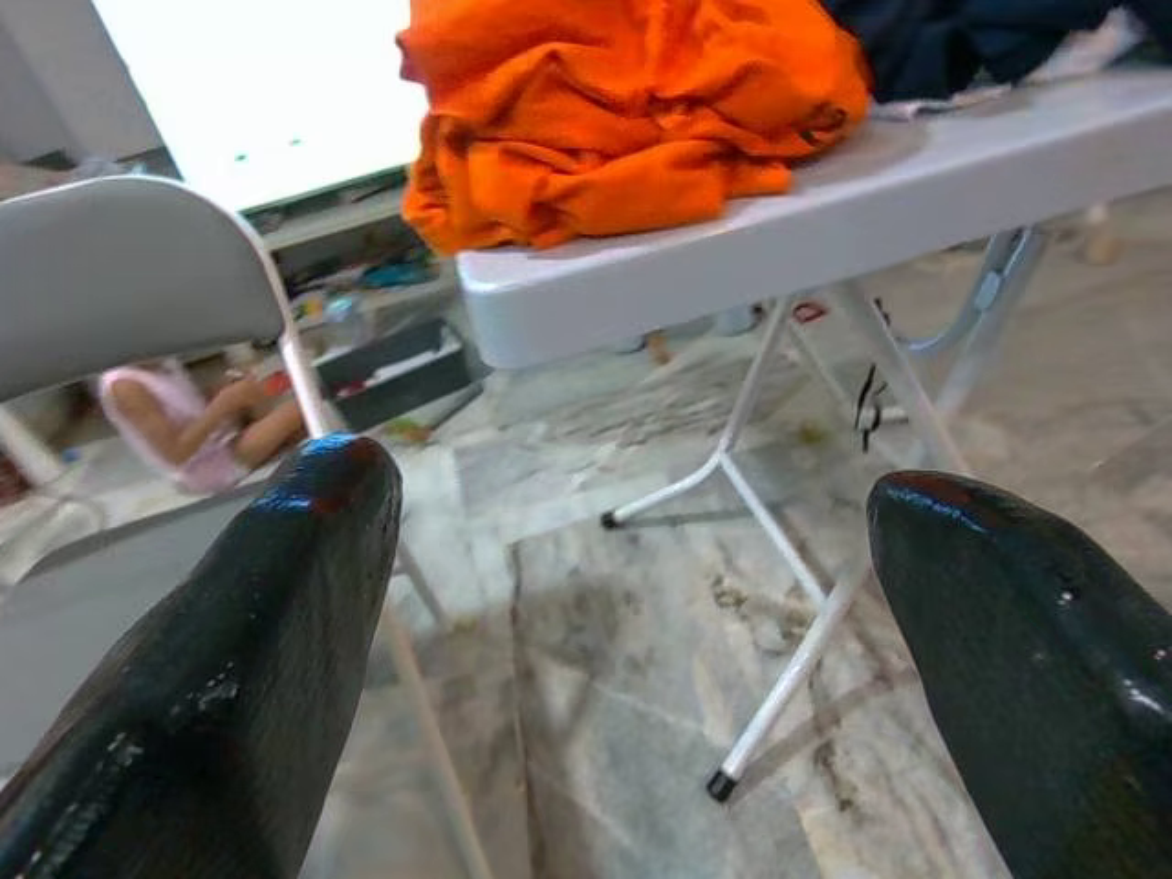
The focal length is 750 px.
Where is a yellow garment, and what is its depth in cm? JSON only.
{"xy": [588, 118], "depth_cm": 33.5}
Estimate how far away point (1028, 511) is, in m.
0.079
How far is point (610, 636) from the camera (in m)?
1.103
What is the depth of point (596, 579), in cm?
119.8
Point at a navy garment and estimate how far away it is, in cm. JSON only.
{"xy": [925, 46], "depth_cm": 40.4}
